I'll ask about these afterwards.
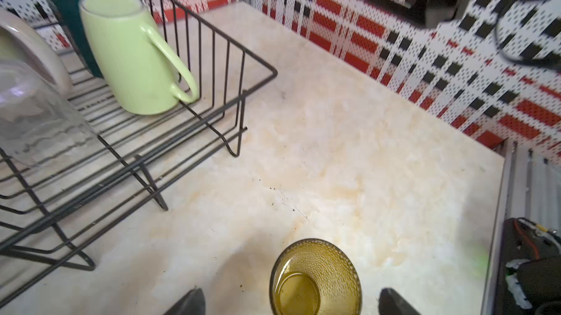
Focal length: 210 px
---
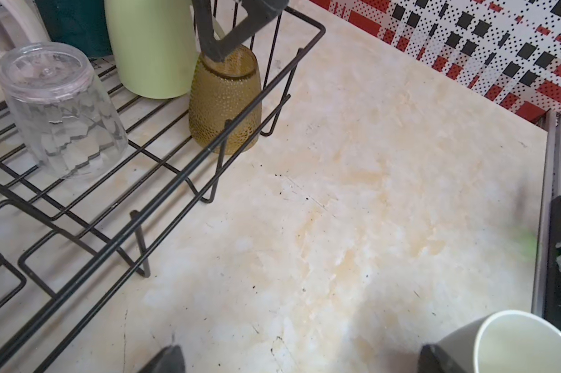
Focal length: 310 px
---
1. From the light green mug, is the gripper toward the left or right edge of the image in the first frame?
right
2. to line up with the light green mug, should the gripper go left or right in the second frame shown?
left
